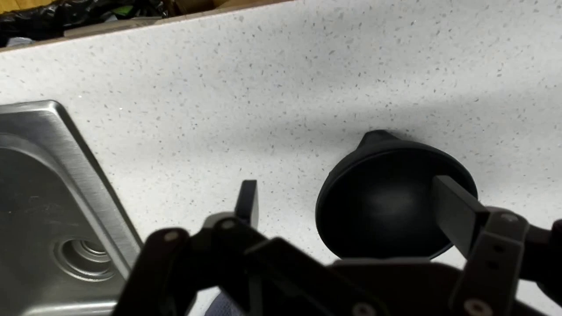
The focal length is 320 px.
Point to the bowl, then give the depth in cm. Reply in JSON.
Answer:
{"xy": [387, 201], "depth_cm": 28.1}

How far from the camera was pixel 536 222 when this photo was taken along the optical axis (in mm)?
329

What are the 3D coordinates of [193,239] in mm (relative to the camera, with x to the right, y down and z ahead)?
(-32, 30, 114)

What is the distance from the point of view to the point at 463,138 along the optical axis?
28.1 cm

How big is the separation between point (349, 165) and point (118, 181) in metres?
0.226

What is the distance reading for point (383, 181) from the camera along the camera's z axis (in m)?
0.269

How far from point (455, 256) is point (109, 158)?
37.5 centimetres

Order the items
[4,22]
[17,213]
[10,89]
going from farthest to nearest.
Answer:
1. [4,22]
2. [17,213]
3. [10,89]

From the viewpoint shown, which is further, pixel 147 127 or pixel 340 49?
pixel 147 127

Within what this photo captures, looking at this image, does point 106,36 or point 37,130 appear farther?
point 37,130

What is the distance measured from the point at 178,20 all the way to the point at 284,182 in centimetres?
16.5

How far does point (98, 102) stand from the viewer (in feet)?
0.890

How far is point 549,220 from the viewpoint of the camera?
327 mm

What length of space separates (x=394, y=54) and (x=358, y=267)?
199 millimetres

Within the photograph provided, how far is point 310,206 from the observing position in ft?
1.065

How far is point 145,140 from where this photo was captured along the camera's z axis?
0.290m

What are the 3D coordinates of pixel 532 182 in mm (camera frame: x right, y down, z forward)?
(236, 27, 304)

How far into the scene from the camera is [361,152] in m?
0.235
